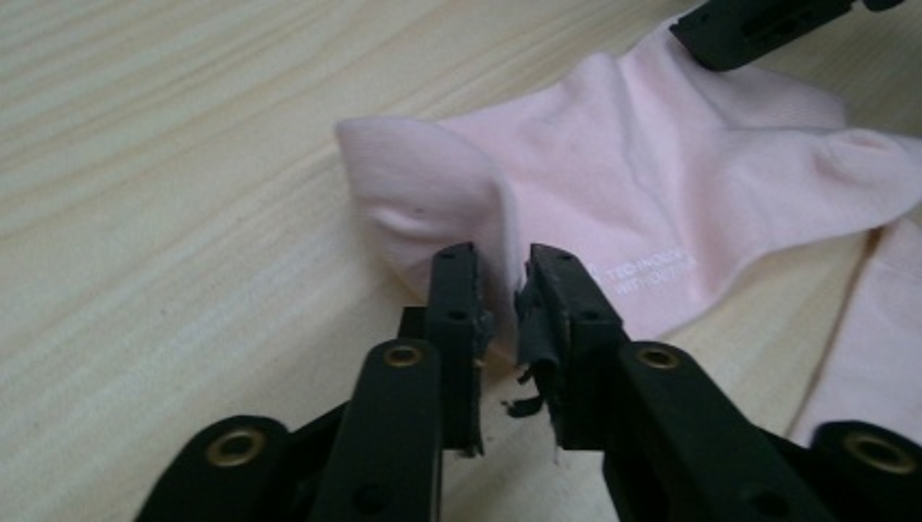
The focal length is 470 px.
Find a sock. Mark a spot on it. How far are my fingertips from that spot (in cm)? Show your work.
Where the fingertips would meet: pixel (501, 292), depth ≈ 11.4 cm
Sock: pixel (666, 168), depth ≈ 14.8 cm
Ahead = object depth − fingertip depth = 14.8 − 11.4 = 3.4 cm
Right of the fingertips ≈ 5.5 cm
Down from the fingertips ≈ -3.7 cm
Straight-line distance = √(ahead² + right² + down²) = √(3.4² + 5.5² + (-3.7)²) = 7.4 cm
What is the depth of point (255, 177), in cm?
12.8
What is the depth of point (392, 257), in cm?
10.5
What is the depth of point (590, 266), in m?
0.13
